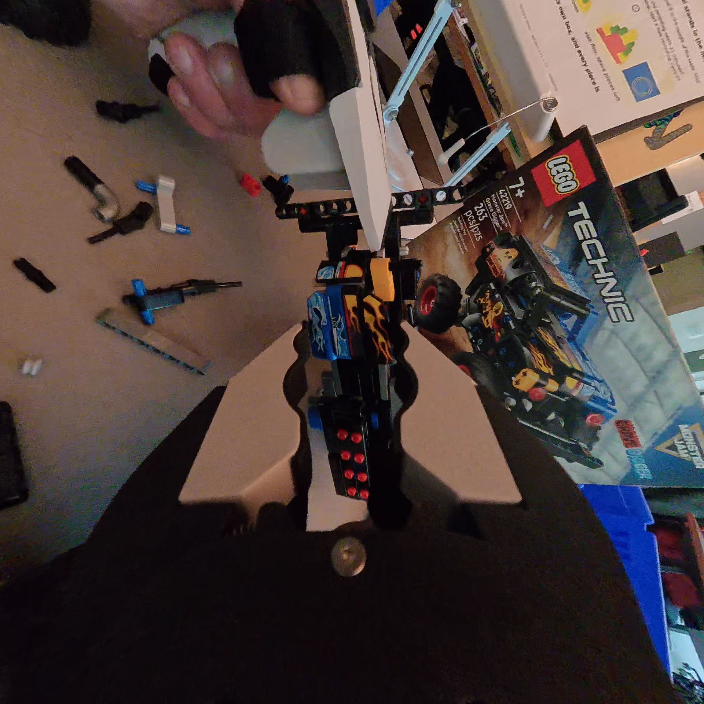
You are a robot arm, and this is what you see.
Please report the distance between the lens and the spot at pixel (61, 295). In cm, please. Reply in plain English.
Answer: Its depth is about 14.0 centimeters.
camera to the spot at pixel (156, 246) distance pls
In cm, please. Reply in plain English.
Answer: 17.5 centimeters, roughly.
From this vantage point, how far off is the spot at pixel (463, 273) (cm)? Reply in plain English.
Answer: I'd estimate 26.6 centimeters.
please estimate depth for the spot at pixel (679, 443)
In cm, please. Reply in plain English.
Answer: Roughly 20.7 centimeters.
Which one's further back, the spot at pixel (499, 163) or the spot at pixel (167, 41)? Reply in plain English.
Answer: The spot at pixel (499, 163), it's more distant.
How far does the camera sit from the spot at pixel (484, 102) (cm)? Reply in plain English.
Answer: It's 144.7 centimeters away.
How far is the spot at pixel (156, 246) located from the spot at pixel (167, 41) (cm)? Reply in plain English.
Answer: The distance is about 9.6 centimeters.
